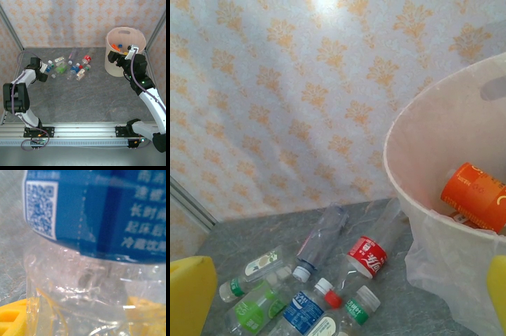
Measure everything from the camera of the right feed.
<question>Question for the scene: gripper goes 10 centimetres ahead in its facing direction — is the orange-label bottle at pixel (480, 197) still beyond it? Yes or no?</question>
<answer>Yes</answer>
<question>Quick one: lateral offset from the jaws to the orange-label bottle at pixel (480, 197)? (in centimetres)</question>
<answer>It's 14.7 centimetres to the right.</answer>
